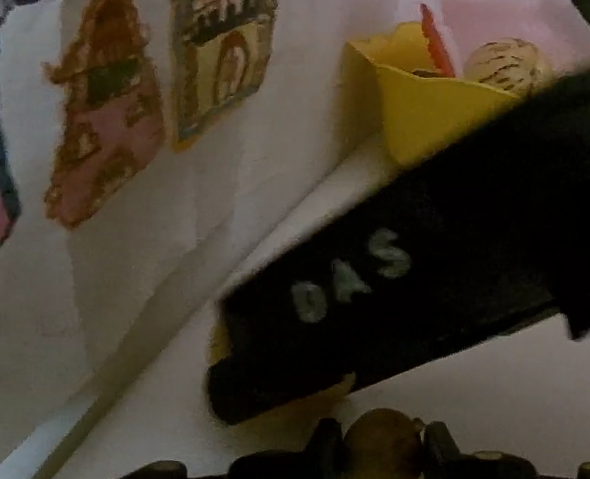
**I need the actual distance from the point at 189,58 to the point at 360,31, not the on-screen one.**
The real-world distance between the point at 189,58 and the point at 360,31 is approximately 224 mm.

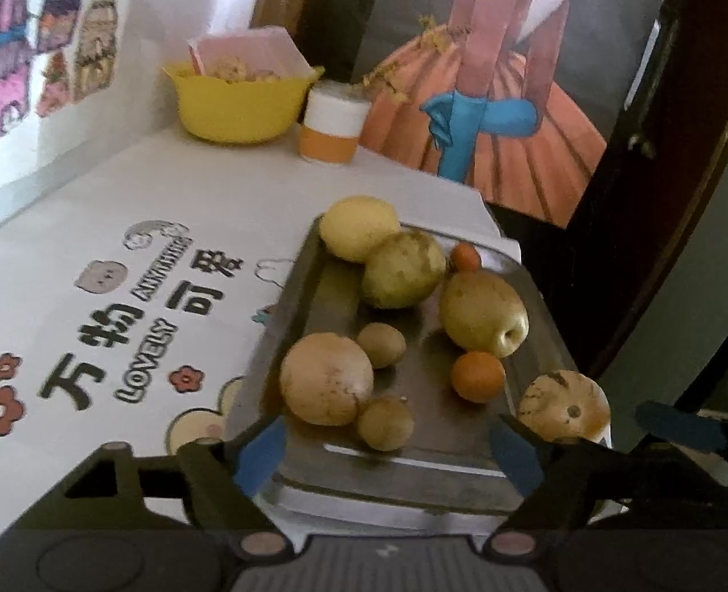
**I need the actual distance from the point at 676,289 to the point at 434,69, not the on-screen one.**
The real-world distance between the point at 676,289 and the point at 434,69 is approximately 674 mm.

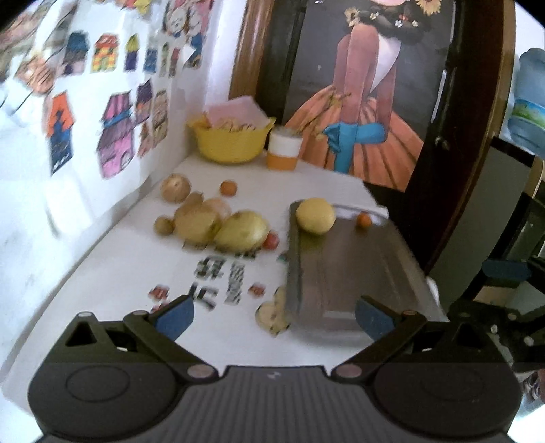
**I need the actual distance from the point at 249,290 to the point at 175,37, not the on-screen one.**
The real-world distance between the point at 249,290 and the point at 175,37 is approximately 455 mm.

